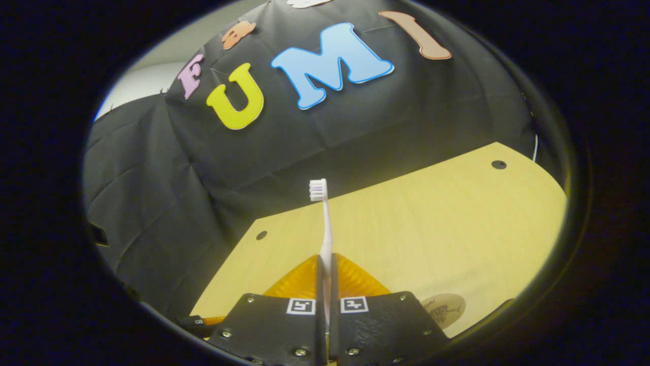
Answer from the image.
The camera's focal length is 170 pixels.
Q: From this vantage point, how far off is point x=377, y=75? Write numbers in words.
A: three hundred seventy-two millimetres
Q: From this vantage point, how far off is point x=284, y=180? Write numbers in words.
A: seven hundred twelve millimetres
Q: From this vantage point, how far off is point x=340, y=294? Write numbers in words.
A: seventy-nine millimetres
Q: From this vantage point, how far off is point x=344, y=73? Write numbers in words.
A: three hundred ninety-eight millimetres
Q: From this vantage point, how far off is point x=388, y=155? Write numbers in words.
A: five hundred twenty-five millimetres
